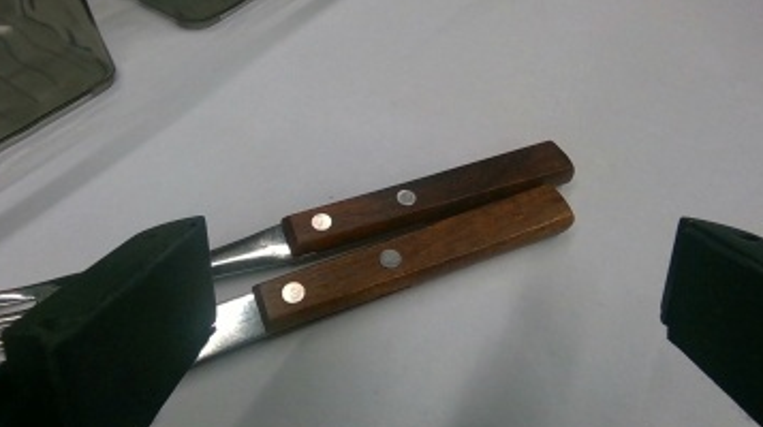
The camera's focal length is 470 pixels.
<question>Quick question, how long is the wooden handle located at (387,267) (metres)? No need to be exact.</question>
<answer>Around 0.10 metres long.</answer>
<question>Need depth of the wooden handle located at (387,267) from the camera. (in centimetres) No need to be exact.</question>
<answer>It's roughly 13 centimetres from the lens.</answer>
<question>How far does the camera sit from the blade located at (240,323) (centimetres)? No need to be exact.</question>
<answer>12 centimetres.</answer>
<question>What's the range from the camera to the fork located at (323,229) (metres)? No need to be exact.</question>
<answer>The depth is 0.13 metres.</answer>
